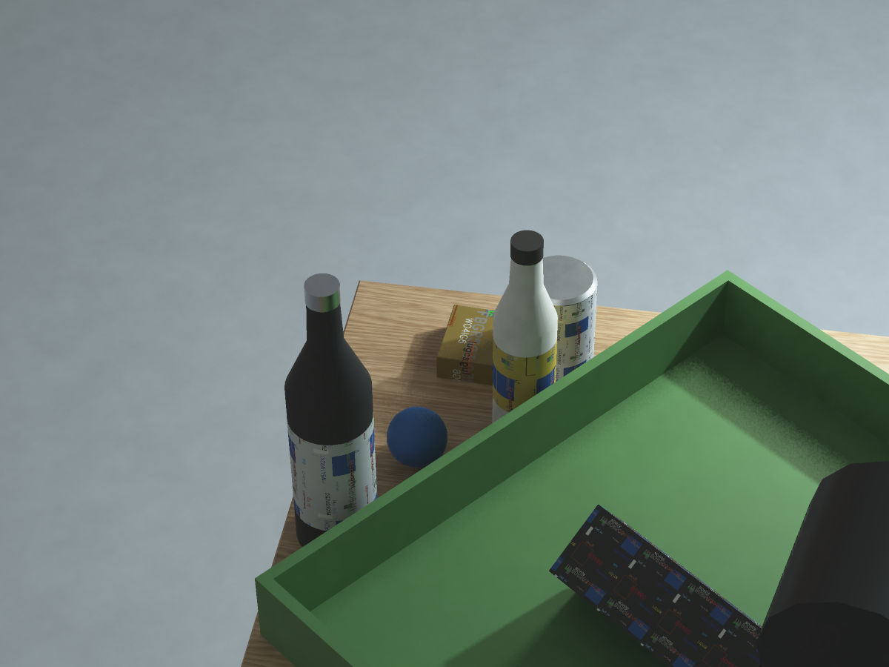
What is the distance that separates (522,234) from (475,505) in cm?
26.1

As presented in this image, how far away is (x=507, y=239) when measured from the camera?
3.27m

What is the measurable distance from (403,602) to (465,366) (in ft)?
0.97

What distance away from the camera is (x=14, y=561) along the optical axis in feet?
9.18

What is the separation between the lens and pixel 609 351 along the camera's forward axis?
6.746 ft

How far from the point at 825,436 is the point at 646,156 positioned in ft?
4.61

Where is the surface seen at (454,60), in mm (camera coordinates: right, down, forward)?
(17, -460, 3619)

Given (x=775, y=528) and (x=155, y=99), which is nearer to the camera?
(x=775, y=528)

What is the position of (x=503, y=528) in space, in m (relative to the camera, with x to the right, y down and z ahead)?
(0.054, 0.180, 1.986)

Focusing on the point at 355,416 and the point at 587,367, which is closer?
the point at 355,416

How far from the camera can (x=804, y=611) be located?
1.20m

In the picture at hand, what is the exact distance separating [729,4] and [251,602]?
5.056 feet

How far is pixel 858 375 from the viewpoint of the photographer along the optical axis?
80.59 inches

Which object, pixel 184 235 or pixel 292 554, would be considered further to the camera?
pixel 184 235

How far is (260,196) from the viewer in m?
3.35

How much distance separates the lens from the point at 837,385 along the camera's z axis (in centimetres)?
207.8

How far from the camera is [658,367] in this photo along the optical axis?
212.5 centimetres
